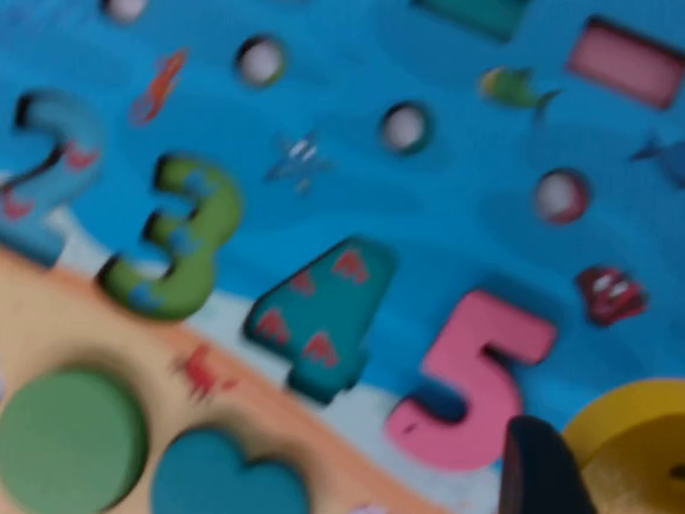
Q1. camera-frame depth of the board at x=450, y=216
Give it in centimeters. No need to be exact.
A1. It's about 17 centimeters away.

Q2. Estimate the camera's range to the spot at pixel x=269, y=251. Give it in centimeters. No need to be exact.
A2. It's about 18 centimeters away.

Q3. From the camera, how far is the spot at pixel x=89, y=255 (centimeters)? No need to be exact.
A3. I'd say 18 centimeters.

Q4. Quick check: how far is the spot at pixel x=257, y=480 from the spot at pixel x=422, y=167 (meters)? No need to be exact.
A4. Roughly 0.08 meters in a straight line.

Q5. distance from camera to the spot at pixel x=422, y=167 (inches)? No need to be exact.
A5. The depth is 7 inches.

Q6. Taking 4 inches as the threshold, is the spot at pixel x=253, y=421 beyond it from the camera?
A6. yes

